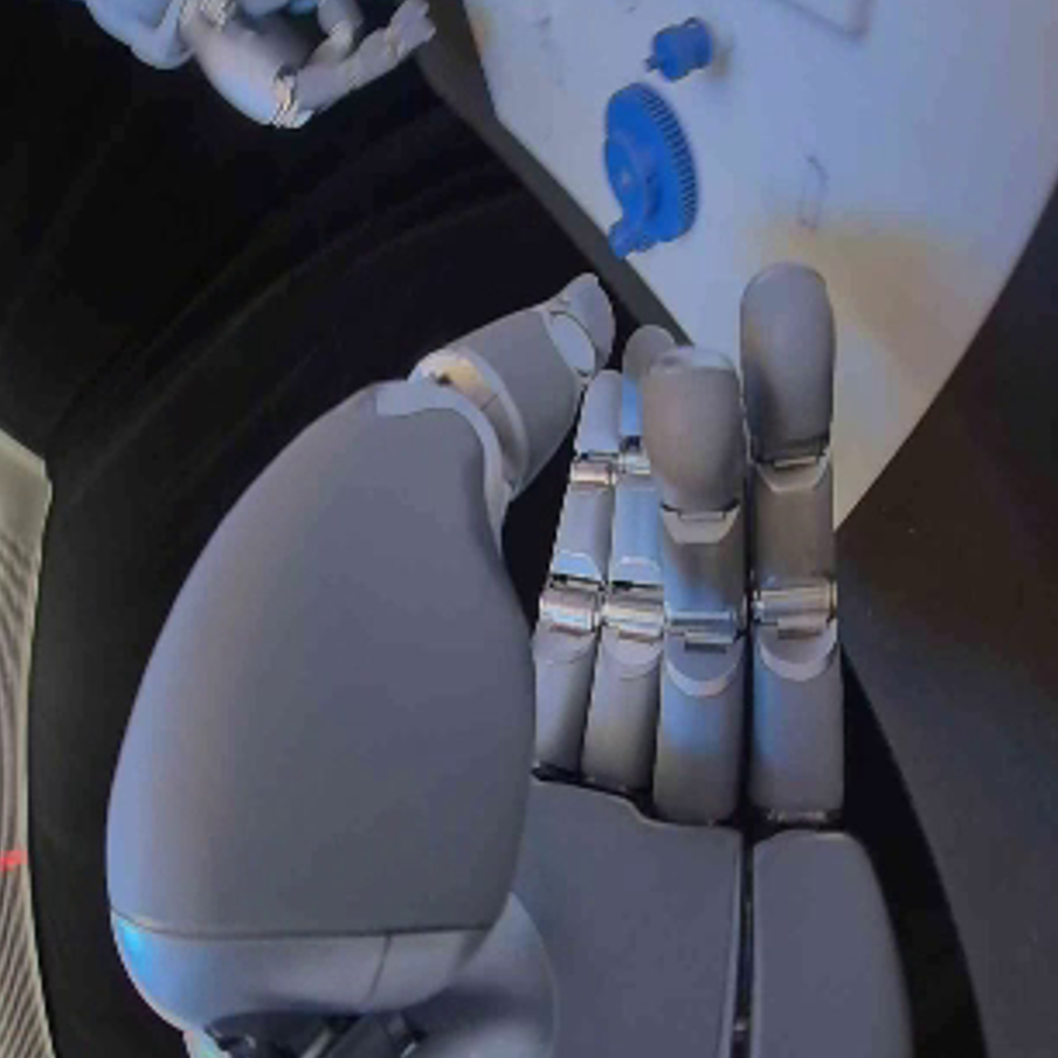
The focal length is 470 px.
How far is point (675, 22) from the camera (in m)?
0.13
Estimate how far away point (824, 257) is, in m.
0.12
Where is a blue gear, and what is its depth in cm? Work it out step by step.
Pixel: (648, 157)
Endpoints: (647, 87), (655, 242)
Apparent span = sqrt((655 - 647)^2 + (242 - 87)^2) = 155 px
True span: about 5.9 cm
Distance = focal length * true span / apparent span = 470 * 5.9 / 155 = 17.9 cm
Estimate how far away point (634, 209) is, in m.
0.20
